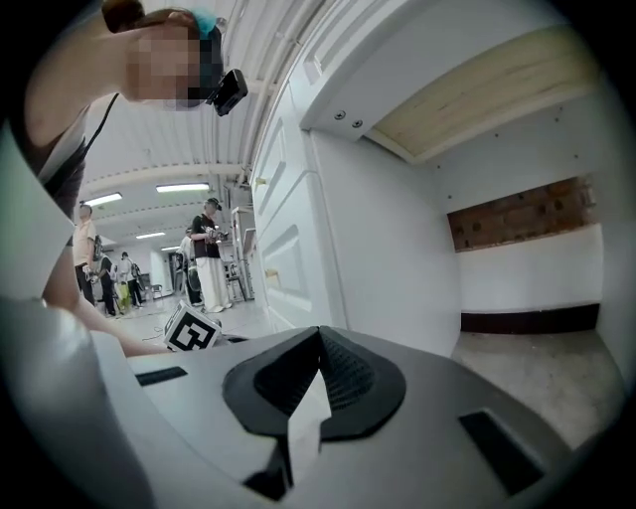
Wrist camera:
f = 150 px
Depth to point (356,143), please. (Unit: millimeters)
Around 202 mm.
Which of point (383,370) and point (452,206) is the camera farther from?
Point (452,206).
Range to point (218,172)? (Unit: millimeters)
Around 2833 mm.
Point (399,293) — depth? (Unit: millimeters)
Around 203 mm.
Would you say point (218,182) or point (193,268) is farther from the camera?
Point (218,182).
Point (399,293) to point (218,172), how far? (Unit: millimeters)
Around 4074 mm.
